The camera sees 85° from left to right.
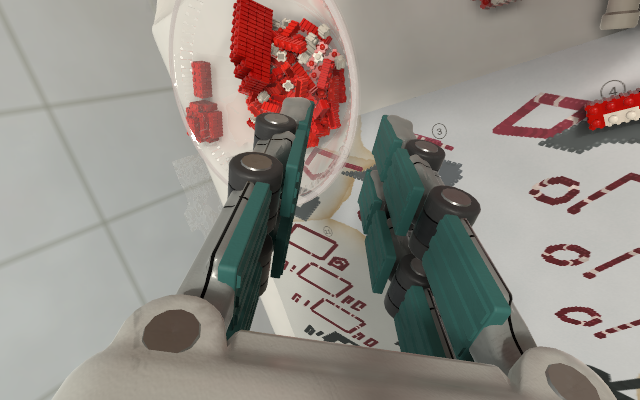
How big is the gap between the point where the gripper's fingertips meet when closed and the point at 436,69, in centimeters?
10.3

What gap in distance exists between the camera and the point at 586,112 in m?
0.16

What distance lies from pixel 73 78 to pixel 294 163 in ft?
2.11

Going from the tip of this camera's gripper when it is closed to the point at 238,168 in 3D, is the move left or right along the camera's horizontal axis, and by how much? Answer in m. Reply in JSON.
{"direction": "left", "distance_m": 0.029}

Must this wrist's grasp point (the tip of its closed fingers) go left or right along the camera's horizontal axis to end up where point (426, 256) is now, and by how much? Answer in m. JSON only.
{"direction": "right", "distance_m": 0.023}

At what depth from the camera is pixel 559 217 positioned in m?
0.19

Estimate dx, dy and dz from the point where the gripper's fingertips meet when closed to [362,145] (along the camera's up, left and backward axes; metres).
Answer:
(0.029, -0.022, -0.098)

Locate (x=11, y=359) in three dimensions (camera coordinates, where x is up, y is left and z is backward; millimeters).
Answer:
(-218, 422, -475)

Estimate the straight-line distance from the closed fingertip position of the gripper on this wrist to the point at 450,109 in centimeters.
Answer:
9.8

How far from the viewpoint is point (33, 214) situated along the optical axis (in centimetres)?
51.1

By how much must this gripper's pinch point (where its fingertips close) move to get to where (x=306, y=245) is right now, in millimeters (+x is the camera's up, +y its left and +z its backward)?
(-52, 20, -171)

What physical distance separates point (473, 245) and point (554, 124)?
0.14 metres

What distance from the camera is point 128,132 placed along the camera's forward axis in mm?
627

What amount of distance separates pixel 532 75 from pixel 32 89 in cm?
65.5

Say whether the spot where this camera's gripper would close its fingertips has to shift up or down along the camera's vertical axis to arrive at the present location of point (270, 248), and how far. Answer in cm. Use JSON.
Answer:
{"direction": "down", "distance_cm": 2.6}

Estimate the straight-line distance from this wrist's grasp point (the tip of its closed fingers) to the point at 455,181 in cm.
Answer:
10.4

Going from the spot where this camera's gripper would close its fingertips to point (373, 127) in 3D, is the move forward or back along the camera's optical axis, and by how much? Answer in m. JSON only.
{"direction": "forward", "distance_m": 0.088}

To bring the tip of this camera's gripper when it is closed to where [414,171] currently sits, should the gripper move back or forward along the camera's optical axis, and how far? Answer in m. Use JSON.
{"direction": "back", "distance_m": 0.037}

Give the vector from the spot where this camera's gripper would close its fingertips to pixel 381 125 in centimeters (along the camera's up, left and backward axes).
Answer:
(2.2, -1.9, -0.3)

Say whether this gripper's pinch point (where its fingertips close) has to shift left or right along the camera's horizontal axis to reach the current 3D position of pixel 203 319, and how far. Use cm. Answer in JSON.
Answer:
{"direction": "left", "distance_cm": 2.6}
